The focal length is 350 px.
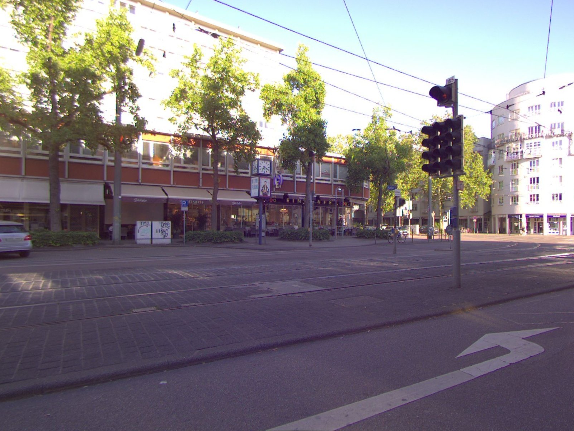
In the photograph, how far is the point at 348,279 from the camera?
26.9 ft

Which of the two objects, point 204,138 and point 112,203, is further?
point 204,138

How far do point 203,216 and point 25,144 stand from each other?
1286 centimetres

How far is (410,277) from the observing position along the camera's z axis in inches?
335

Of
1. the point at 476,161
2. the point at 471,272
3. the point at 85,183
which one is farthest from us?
the point at 476,161

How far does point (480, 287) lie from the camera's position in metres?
7.03

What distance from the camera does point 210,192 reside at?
25242mm

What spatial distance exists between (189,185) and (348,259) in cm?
1930

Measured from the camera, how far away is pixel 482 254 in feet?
46.9

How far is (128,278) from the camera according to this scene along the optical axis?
8.26 metres

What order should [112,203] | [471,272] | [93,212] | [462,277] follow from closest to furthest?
1. [462,277]
2. [471,272]
3. [112,203]
4. [93,212]

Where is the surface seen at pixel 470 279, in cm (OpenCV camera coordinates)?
(423, 143, 795)

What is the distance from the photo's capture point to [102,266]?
35.0 ft

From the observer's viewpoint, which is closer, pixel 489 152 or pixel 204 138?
pixel 204 138

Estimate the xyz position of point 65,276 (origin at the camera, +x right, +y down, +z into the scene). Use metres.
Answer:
(-5.17, 1.38, 8.47)

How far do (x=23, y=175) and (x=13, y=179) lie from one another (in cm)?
58

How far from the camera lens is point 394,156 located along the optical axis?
31.4m

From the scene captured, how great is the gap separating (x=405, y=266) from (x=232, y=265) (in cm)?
527

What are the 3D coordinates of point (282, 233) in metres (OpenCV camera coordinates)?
(-0.35, 1.38, 28.28)

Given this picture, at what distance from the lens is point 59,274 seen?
8.90 m

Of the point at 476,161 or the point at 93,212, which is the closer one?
the point at 93,212

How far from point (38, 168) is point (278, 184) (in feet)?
58.1

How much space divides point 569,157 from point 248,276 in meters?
66.5
